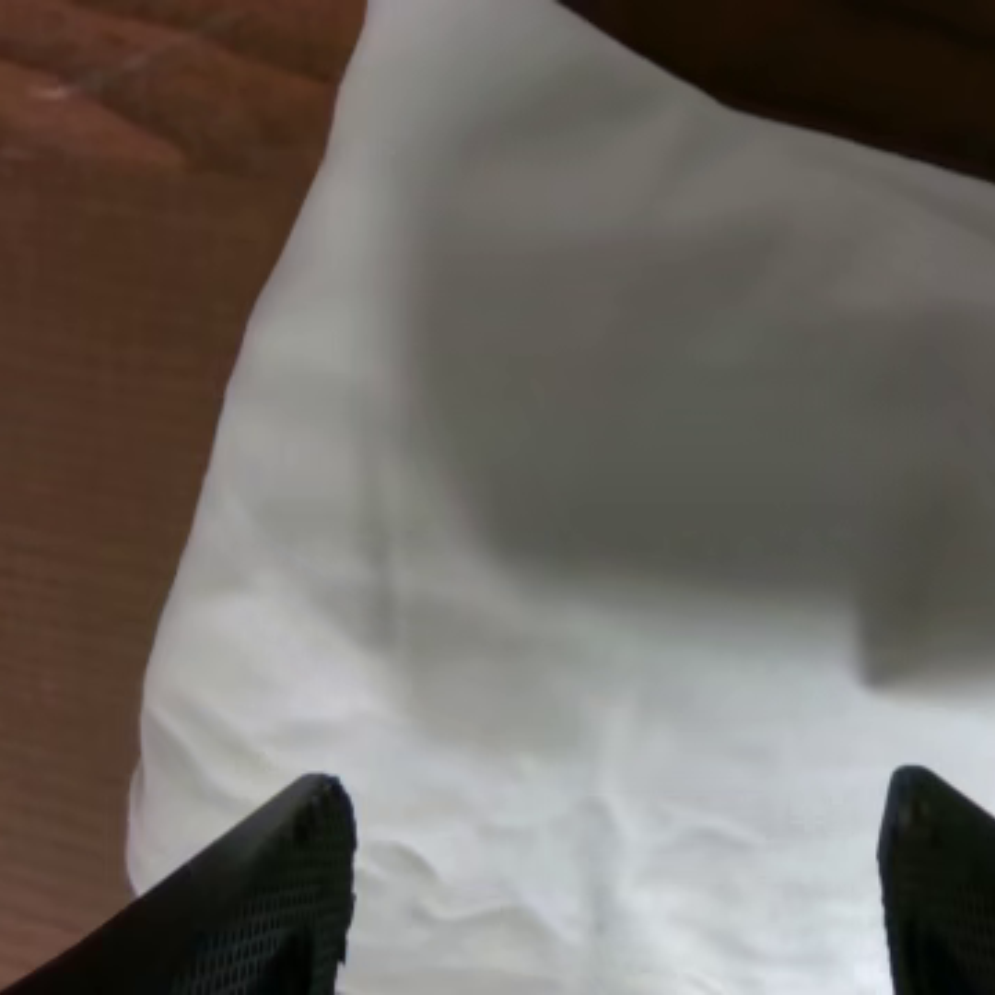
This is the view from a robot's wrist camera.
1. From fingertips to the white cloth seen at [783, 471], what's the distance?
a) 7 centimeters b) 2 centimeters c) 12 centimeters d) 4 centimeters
a
